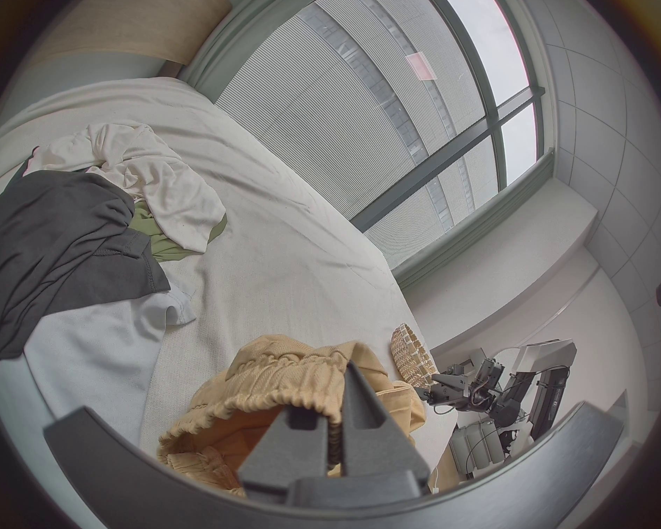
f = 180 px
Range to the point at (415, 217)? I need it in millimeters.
~1502 mm
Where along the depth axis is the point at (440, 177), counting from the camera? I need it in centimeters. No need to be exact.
~126 cm
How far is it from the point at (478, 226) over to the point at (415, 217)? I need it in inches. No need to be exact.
~32 in
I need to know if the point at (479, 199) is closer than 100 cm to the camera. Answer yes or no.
No
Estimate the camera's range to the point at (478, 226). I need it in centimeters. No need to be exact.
~156 cm
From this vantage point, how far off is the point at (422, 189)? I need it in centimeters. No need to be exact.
~132 cm
